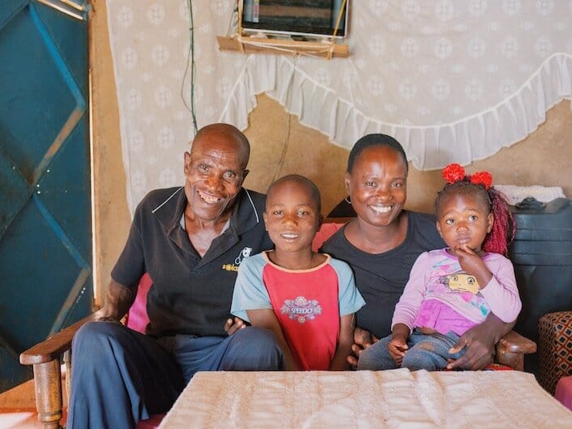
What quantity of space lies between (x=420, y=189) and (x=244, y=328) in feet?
5.71

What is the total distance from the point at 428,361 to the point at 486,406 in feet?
1.88

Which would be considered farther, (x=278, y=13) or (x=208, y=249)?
(x=278, y=13)

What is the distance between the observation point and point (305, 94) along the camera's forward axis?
10.1 ft

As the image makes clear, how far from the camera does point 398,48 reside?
3066 mm

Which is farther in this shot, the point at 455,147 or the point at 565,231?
the point at 455,147

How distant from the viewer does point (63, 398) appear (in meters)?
2.65

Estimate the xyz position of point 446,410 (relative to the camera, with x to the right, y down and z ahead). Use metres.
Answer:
(0.36, 0.44, 1.19)

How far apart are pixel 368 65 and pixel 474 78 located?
24.3 inches

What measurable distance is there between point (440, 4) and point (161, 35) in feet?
5.25

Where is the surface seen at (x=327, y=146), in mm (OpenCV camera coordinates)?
(246, -396, 3138)

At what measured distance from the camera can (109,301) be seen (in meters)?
2.09

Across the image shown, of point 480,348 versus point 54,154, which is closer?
point 480,348

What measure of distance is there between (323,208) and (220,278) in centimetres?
123

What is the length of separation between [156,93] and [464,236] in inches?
76.7

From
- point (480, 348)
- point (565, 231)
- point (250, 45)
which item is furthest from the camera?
point (250, 45)

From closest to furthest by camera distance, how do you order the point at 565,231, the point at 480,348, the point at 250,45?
the point at 480,348 → the point at 565,231 → the point at 250,45

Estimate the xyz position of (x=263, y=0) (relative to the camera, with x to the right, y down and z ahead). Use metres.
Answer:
(-0.12, -1.17, 2.94)

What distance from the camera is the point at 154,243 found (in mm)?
2112

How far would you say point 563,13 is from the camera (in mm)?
3051

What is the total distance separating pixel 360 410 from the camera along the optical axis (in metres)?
1.20

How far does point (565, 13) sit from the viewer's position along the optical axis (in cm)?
305

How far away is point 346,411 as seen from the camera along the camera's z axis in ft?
3.93
